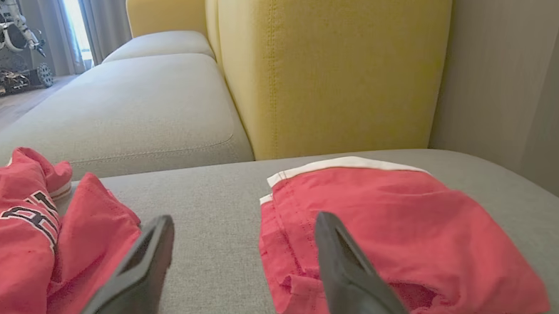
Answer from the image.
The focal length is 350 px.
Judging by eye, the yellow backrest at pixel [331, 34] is 542 millimetres from the camera.
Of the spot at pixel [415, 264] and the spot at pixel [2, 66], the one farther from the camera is the spot at pixel [2, 66].
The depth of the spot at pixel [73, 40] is 3347 millimetres.
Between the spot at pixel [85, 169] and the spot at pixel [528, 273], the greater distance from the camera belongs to the spot at pixel [85, 169].
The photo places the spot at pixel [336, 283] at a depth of 82 millimetres.
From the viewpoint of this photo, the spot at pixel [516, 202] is 364 millimetres away.
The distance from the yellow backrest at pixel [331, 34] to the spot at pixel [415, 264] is 408 millimetres.
